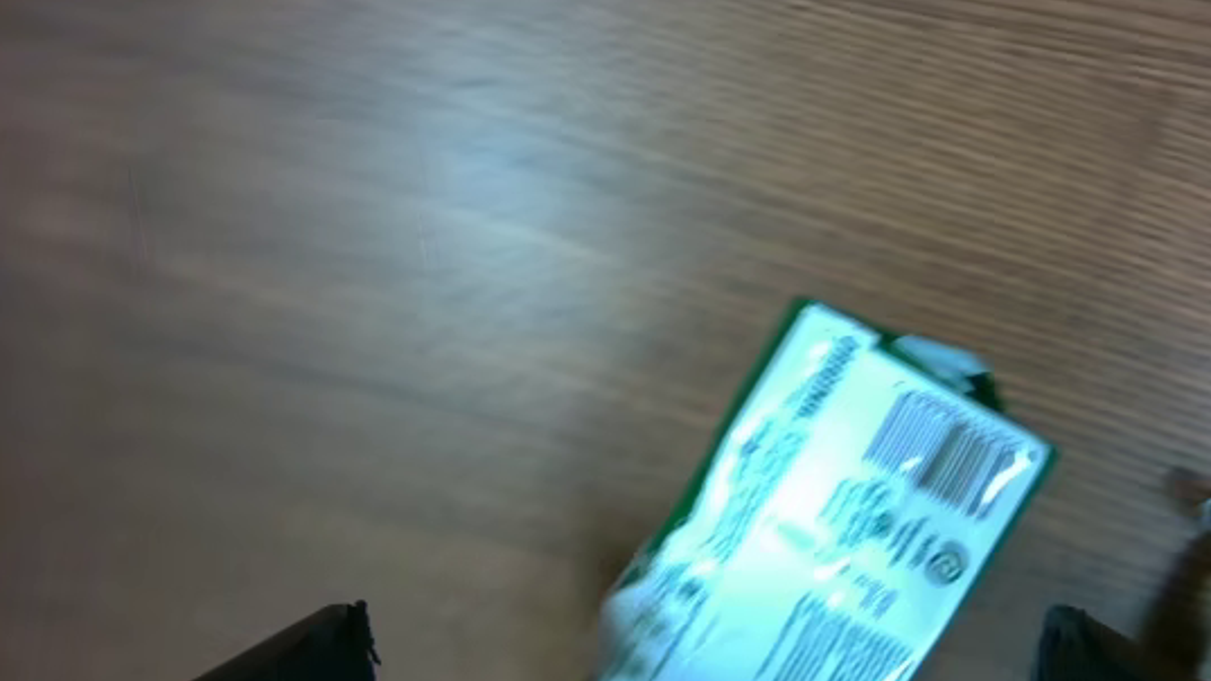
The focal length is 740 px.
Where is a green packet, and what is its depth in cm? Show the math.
Position in the image: (779, 609)
Edges: (698, 472), (943, 628)
Apparent size = √((943 - 698)² + (628 - 472)²) = 290 px
Real size ≈ 5.4 cm
Depth = focal length × real size / apparent size = 740 × 5.4 / 290 = 13.8 cm
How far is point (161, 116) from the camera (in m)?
0.16
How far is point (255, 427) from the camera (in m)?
0.16
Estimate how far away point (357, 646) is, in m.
0.09
